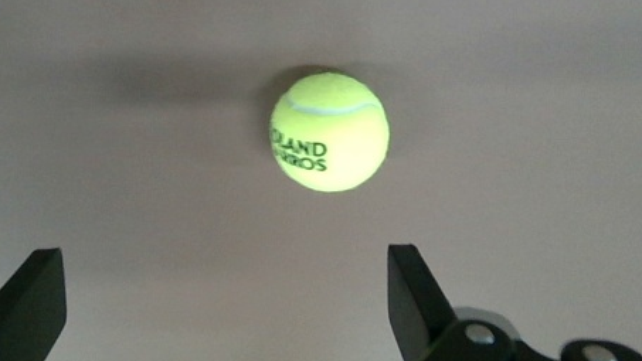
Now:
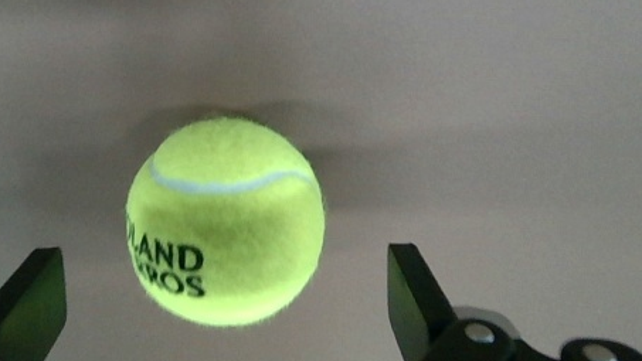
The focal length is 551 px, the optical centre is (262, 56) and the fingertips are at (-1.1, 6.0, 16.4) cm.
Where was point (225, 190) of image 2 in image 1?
[336, 113]
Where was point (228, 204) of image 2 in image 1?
[338, 121]
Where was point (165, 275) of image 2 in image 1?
[303, 159]
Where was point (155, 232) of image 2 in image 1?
[296, 136]
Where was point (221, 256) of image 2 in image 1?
[336, 148]
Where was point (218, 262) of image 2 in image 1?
[334, 151]
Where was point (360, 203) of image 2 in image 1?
[411, 127]
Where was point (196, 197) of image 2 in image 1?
[320, 116]
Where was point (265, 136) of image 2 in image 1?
[355, 83]
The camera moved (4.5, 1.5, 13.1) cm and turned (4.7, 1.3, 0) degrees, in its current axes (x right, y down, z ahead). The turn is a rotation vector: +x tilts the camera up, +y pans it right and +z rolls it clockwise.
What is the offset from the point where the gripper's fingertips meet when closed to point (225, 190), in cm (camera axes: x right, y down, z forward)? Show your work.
Same point in image 1: (336, 113)
Lens distortion: small
Corrected for the turn = (336, 113) rotated by (-4.7, -1.3, 0) degrees = (324, 159)
Disparity in x = 324 - 225 = 99 px
Pixels from centre = 324 - 262 = 62 px
Depth = (focal length × move right - pixels from centre × move ahead) / disparity = (551 × 4.5 - 62 × 13.1) / 99 = (2479.5 - 812.2) / 99 = 1667.3 / 99 = 16.8 cm
Right of the camera = (x - centre x) × depth / focal length = (225 - 262) × 16.8 / 551 = -1.1 cm
Down from the camera = (y - centre y) × depth / focal length = (190 - 56) × 16.8 / 551 = 4.1 cm
Offset = (right, down, depth) - fingertips = (-1.1, 4.1, 16.8) - (-1.1, 6.0, 16.4) = (0.0, -1.9, 0.4) cm
Between the fingers? maybe
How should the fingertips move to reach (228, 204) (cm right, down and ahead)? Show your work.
Same point in image 1: (338, 121)
Lens distortion: small
Corrected for the turn = (338, 121) rotated by (-4.7, -1.3, 0) degrees = (326, 167)
Disparity in x = 326 - 228 = 98 px
Pixels from centre = 326 - 262 = 64 px
Depth = (focal length × move right - pixels from centre × move ahead) / disparity = (551 × 4.5 - 64 × 13.1) / 98 = (2479.5 - 838.4) / 98 = 1641.1 / 98 = 16.7 cm
Right of the camera = (x - centre x) × depth / focal length = (228 - 262) × 16.7 / 551 = -1.0 cm
Down from the camera = (y - centre y) × depth / focal length = (204 - 56) × 16.7 / 551 = 4.5 cm
Offset = (right, down, depth) - fingertips = (-1.0, 4.5, 16.7) - (-1.1, 6.0, 16.4) = (0.1, -1.5, 0.3) cm
Between the fingers? maybe
